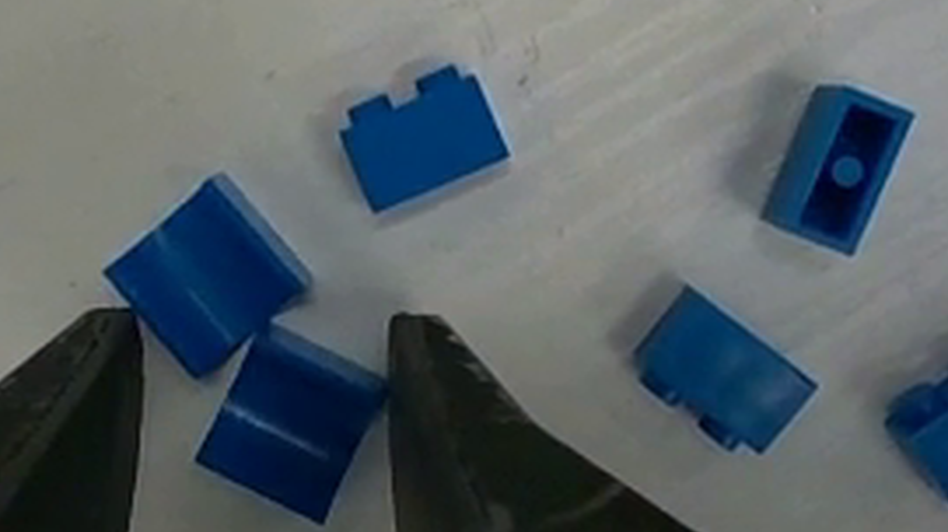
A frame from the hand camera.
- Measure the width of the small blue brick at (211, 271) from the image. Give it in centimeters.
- 1.8 cm
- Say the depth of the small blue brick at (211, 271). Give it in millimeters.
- 151 mm
